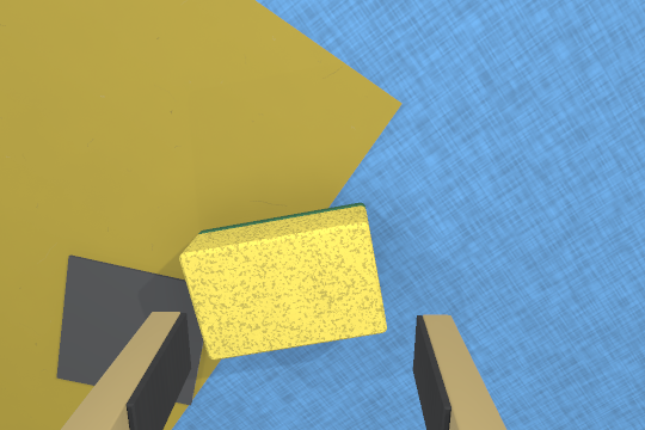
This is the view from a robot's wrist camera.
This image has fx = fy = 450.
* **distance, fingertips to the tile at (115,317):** 21.9 cm
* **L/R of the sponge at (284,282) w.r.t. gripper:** Left
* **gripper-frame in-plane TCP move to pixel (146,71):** 10.2 cm left / 7.6 cm up
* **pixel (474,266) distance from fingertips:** 18.6 cm
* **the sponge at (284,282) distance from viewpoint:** 25.7 cm
